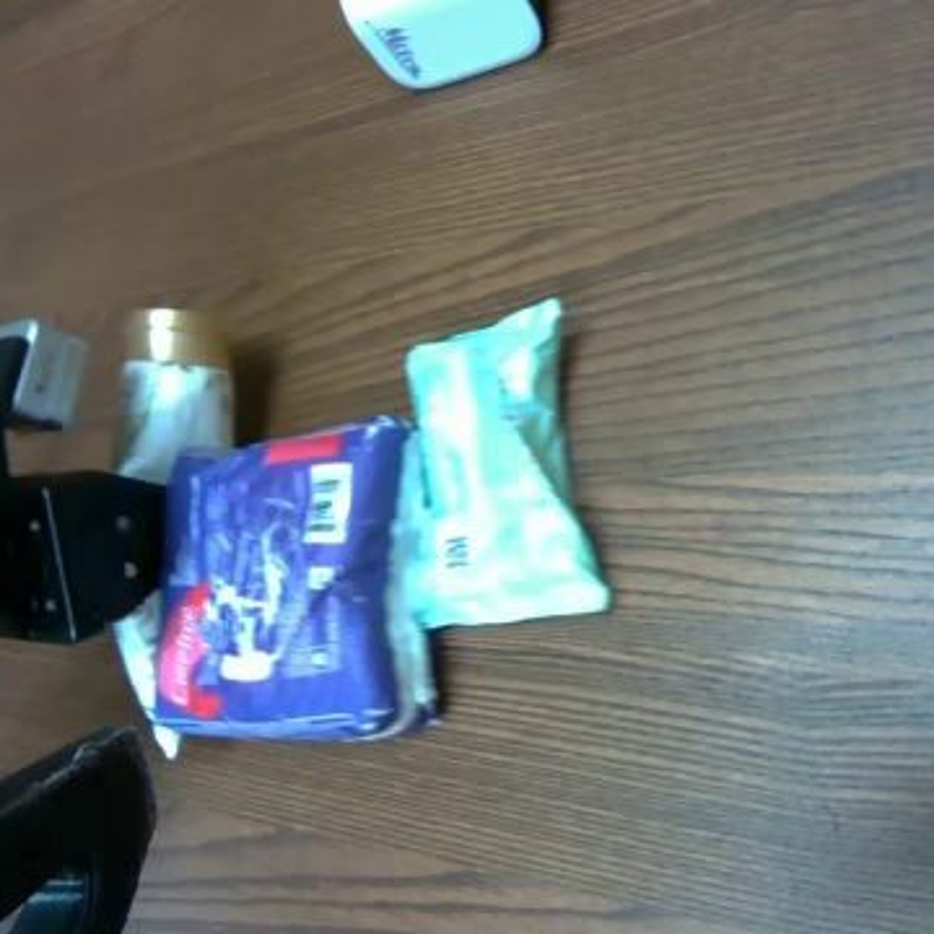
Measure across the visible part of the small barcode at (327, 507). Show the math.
Real size ≈ 3.2 cm
Edges: (325, 544), (331, 466)
Size in pixels = √((331 - 325)² + (544 - 466)²) = 78 px
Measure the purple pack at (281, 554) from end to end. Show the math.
Real size ≈ 12.2 cm
Edges: (275, 443), (291, 738)
Size in pixels = √((291 - 275)² + (738 - 443)²) = 295 px
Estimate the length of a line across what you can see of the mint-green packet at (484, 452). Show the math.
Real size ≈ 12.5 cm
Edges: (464, 332), (513, 621)
Size in pixels = √((513 - 464)² + (621 - 332)²) = 293 px
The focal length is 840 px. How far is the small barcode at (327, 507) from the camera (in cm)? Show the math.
Distance from the camera = focal length · real size / size in pixels = 840 · 3.2 / 78 = 34.5 cm
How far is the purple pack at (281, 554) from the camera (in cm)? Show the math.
Distance from the camera = focal length · real size / size in pixels = 840 · 12.2 / 295 = 34.7 cm
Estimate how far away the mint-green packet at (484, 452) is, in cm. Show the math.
Distance from the camera = focal length · real size / size in pixels = 840 · 12.5 / 293 = 35.8 cm
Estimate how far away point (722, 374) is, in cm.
34.1
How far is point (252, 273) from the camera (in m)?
0.478
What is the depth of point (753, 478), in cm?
32.7
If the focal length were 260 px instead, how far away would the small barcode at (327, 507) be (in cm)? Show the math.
Distance from the camera = focal length · real size / size in pixels = 260 · 3.2 / 78 = 10.7 cm
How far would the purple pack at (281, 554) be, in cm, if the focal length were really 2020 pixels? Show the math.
Distance from the camera = focal length · real size / size in pixels = 2020 · 12.2 / 295 = 83.5 cm
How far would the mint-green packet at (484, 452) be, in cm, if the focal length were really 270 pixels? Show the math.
Distance from the camera = focal length · real size / size in pixels = 270 · 12.5 / 293 = 11.5 cm
